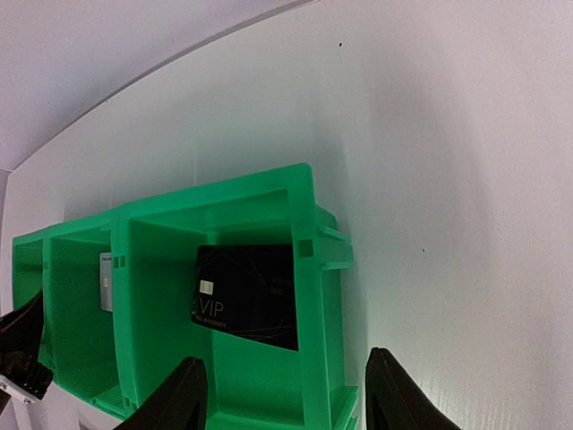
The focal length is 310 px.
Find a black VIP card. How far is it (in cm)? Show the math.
Location: (246, 296)
Endpoints: (243, 244), (245, 338)
Span in pixels = sqrt((245 - 243)^2 + (338 - 244)^2) = 94 px
Real span: about 5.8 cm
Depth = focal length * real span / span in pixels = 310 * 5.8 / 94 = 19.1 cm
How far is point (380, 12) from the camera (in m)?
0.201
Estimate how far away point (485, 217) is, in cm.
15.4
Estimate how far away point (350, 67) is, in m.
0.205
